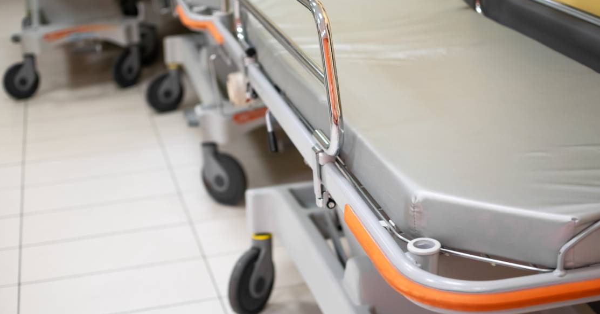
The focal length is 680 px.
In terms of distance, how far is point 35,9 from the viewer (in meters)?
4.04

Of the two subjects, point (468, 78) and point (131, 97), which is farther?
point (131, 97)

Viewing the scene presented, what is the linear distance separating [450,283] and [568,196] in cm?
28

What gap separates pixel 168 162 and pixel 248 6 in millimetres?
1365

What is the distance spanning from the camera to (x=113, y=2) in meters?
4.25

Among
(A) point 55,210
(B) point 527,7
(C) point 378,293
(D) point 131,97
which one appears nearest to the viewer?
(C) point 378,293

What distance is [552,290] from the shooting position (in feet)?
3.59

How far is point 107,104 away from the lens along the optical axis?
12.9ft

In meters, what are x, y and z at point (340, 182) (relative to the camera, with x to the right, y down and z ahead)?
(0.09, 0.05, 1.41)

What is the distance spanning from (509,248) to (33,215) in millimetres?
2217

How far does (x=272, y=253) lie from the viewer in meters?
2.23

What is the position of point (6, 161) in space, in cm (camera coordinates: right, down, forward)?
(-143, 2, 329)

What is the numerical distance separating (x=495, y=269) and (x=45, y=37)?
3145mm

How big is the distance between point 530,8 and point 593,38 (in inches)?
12.6

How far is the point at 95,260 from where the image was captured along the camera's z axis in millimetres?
2514

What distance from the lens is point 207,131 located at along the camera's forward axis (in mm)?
2849

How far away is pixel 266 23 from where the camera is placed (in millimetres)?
1922

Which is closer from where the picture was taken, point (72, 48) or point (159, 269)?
point (159, 269)

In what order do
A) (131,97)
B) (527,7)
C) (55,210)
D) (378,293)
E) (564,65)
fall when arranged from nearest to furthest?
(378,293) → (564,65) → (527,7) → (55,210) → (131,97)

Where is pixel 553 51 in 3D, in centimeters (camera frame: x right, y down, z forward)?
(72, -30, 192)

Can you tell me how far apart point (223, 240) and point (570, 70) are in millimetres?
1439

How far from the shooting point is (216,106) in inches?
111
